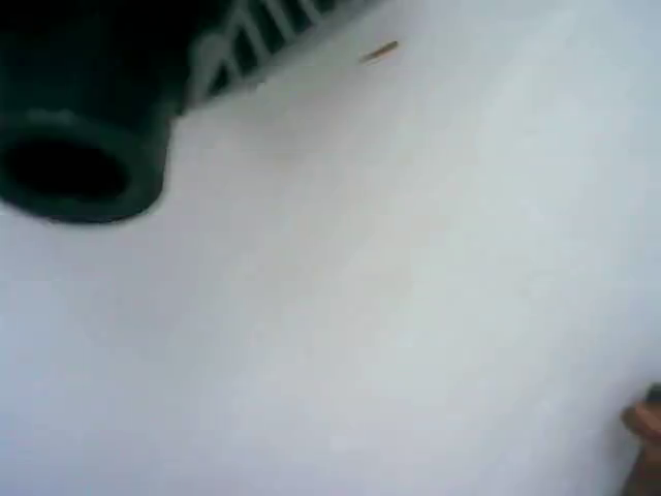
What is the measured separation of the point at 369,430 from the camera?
0.588ft

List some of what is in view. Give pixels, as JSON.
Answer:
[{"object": "black sleeve", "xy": [81, 160]}]

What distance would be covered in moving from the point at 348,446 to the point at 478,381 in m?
0.057

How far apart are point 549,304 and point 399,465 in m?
0.088

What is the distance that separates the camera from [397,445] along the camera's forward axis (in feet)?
0.583

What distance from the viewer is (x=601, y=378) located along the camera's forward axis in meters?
0.184

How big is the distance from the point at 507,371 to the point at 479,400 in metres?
0.016

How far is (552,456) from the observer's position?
0.581 ft

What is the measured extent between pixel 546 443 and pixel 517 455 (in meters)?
0.012

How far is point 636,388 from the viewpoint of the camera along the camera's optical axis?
0.183 metres

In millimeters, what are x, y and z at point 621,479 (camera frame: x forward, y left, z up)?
(175, -105, -87)

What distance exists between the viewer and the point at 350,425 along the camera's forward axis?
18.0cm

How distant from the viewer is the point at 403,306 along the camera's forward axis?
0.190m

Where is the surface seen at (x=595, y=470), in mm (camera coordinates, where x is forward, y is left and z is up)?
(176, -96, -84)

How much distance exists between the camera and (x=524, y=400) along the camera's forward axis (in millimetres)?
182
